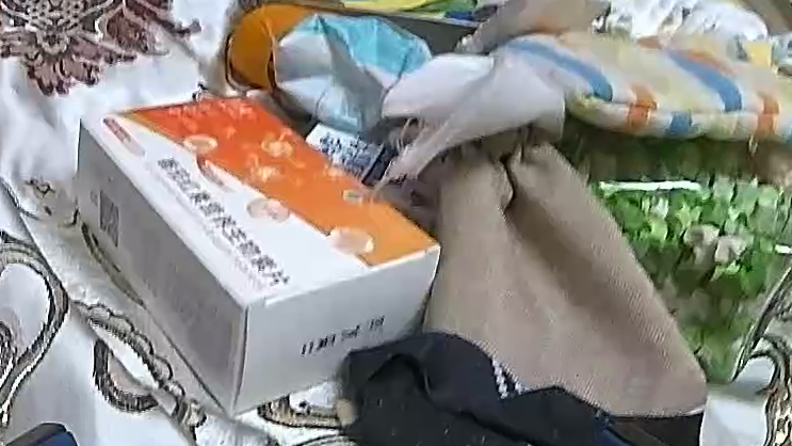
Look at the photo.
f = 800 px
Suppose the orange-and-white carton at (271, 267) gets flicked horizontally so it leaves the picture as soon as possible. Does it go right or left?
Answer: left
Does the right half of the photo contain less or more of the orange-and-white carton at (271, 267) than the left half?
Answer: less
